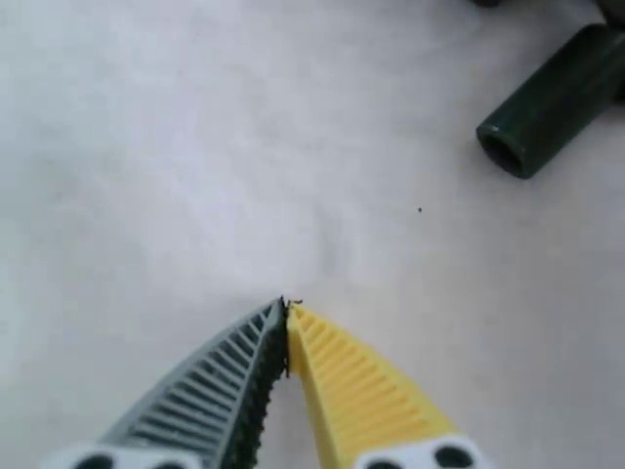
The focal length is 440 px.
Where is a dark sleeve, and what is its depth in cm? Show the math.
Position in the image: (552, 103)
Opposite edges: (536, 71), (586, 125)
Size in the image = sqrt((586 - 536)^2 + (125 - 71)^2) = 74 px
True size ≈ 2.2 cm
Depth = focal length * true size / size in the image = 440 * 2.2 / 74 = 13.1 cm
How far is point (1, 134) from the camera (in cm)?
15.5
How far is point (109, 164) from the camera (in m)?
0.156
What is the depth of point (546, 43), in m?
0.145
